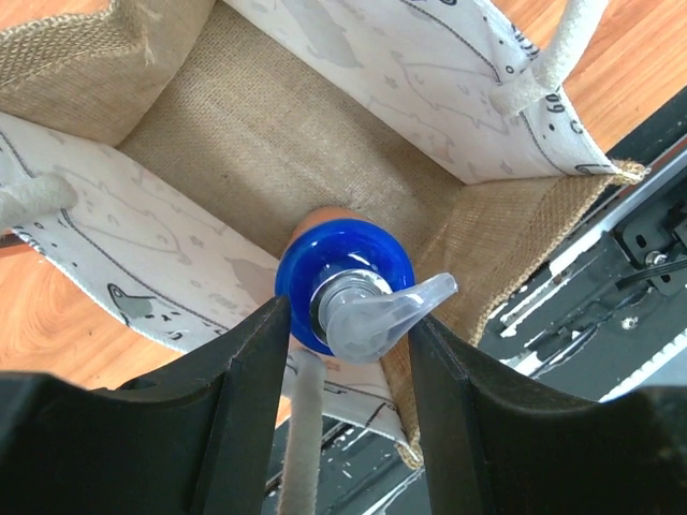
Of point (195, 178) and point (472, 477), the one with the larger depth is point (195, 178).
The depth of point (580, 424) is 0.043 m.
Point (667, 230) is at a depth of 0.304 m.
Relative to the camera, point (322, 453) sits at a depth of 0.323 m.
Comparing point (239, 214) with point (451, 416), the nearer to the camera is point (451, 416).
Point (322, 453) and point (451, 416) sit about 0.269 m from each other.
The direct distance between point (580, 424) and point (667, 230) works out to 0.337 m.
